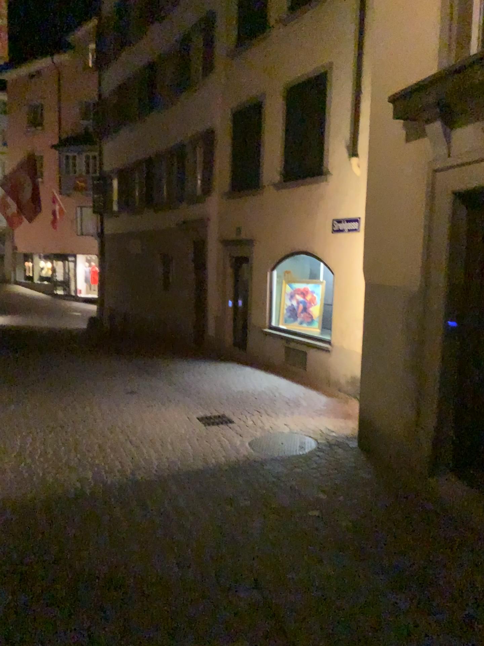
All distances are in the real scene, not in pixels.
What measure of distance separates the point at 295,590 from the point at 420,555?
35.8 inches

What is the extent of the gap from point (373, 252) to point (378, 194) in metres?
0.52

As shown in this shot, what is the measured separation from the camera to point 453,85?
3732 millimetres

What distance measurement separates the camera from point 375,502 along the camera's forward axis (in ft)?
13.4

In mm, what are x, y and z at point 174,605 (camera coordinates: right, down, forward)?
(-340, 1468, 2734)

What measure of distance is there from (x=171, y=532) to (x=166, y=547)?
20 cm

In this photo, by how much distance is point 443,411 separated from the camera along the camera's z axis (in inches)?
176

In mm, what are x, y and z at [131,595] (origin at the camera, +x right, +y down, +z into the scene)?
(-579, 1471, 2840)

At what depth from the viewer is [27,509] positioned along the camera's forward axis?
387 cm

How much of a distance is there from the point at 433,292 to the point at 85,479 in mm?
3249

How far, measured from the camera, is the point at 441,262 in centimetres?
432

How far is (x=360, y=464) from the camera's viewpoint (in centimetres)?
494

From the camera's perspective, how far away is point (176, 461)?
15.9 feet

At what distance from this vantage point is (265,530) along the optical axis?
3.62m

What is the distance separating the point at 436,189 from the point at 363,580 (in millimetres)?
2937

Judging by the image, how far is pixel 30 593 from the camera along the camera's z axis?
2854 mm

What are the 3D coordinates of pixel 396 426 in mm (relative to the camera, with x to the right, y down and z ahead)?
(1383, 987, 4816)

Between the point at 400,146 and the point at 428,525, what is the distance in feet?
10.1
